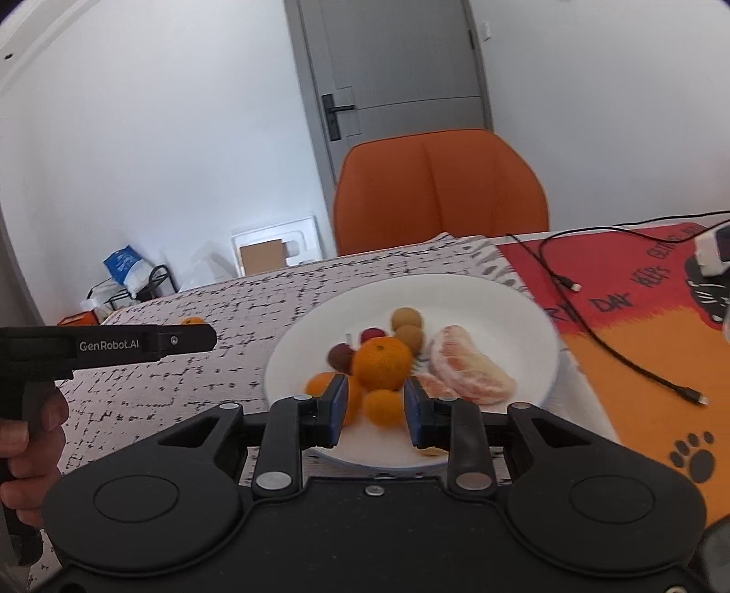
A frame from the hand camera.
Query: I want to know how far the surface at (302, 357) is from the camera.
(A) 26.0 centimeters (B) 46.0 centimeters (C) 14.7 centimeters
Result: A
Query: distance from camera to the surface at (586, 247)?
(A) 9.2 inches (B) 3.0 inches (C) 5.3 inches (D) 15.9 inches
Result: D
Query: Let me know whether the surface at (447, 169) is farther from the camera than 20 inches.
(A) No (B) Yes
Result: B
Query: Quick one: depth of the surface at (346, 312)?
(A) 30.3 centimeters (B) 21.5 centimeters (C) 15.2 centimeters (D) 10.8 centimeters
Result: A
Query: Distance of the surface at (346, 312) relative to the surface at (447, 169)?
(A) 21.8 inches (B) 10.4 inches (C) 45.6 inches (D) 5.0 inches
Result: A
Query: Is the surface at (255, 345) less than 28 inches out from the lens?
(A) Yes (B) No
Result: A
